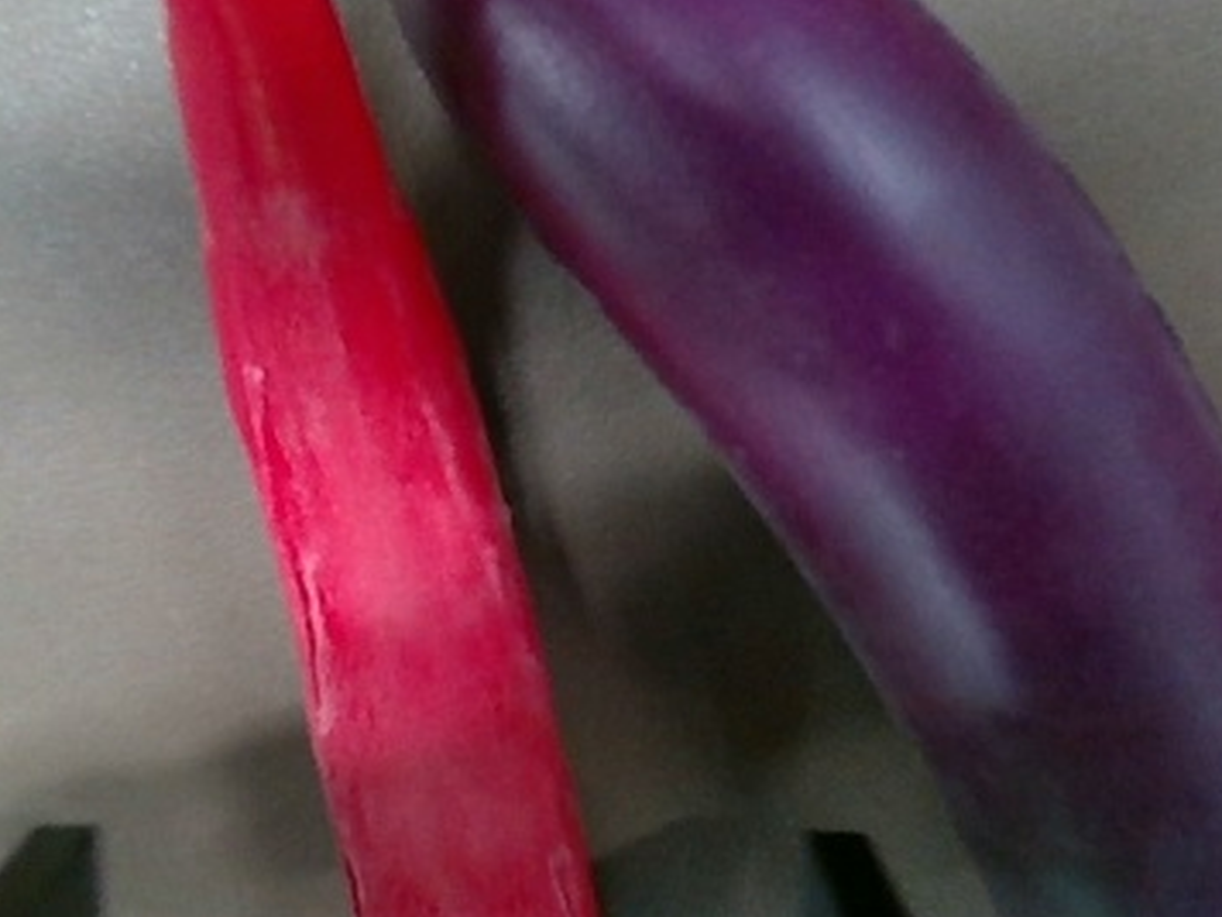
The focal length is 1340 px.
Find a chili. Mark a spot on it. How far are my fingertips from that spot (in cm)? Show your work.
Where the fingertips would meet: at (452, 872), depth ≈ 16.4 cm
Chili: at (375, 558), depth ≈ 12.0 cm
Forward = object depth − fingertip depth = 12.0 − 16.4 = -4.4 cm
Right of the fingertips ≈ -0.4 cm
Down from the fingertips ≈ -4.5 cm
Straight-line distance = √(forward² + right² + down²) = √((-4.4)² + (-0.4)² + (-4.5)²) = 6.3 cm
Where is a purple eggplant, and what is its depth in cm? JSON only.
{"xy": [901, 389], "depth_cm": 9.8}
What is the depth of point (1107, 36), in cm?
13.6
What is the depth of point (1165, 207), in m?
0.140
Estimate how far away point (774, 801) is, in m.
0.156
